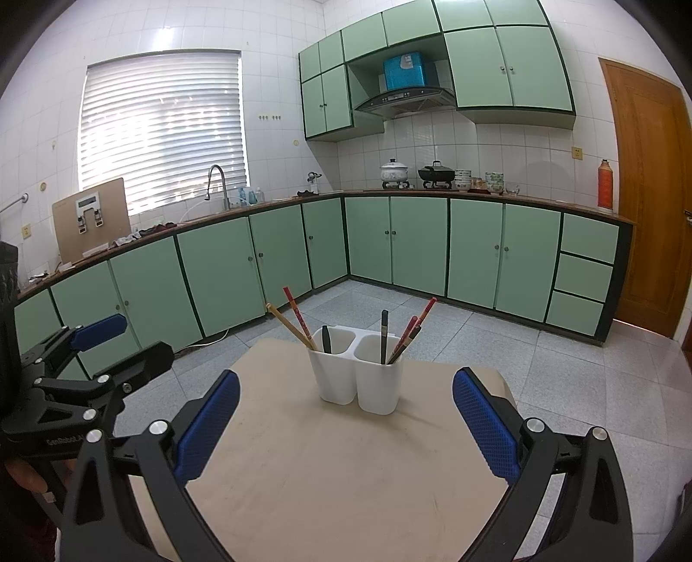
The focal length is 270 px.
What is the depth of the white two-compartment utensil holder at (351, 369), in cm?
42.7
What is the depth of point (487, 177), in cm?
138.0
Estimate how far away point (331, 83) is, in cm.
183.9
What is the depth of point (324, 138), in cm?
238.5
